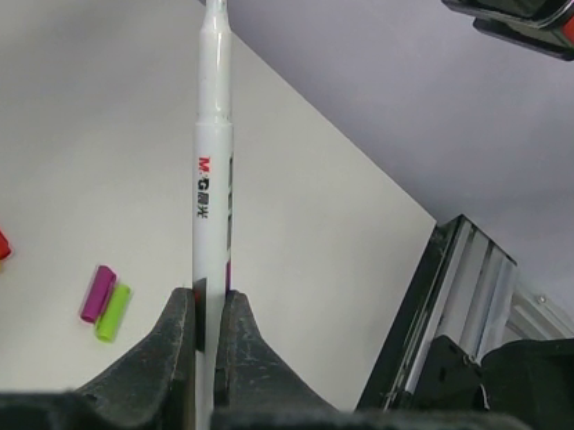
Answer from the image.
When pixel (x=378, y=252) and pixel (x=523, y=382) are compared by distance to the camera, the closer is pixel (x=523, y=382).
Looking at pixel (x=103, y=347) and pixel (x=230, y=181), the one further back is pixel (x=103, y=347).
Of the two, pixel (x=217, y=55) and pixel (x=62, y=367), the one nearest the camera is pixel (x=217, y=55).
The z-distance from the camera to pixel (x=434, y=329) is 547 millimeters.
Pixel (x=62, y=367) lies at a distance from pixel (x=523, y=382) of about 307 millimeters.
